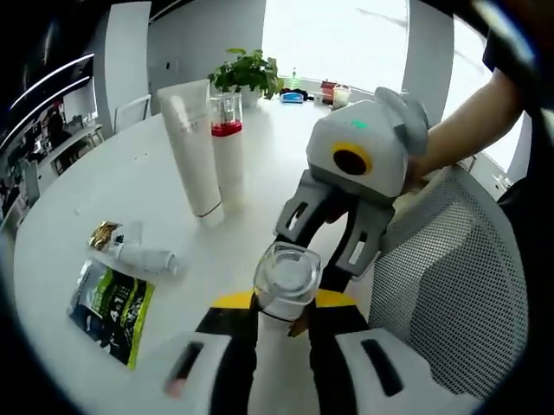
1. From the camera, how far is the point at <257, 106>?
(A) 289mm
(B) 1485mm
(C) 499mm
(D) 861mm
(D) 861mm
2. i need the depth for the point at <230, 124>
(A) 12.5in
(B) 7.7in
(B) 7.7in
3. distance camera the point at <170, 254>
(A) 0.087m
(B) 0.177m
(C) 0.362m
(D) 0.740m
(B) 0.177m
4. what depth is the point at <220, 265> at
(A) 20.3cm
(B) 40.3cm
(A) 20.3cm
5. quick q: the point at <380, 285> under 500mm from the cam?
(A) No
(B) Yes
(B) Yes
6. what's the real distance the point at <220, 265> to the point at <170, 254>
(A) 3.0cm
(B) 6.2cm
(B) 6.2cm
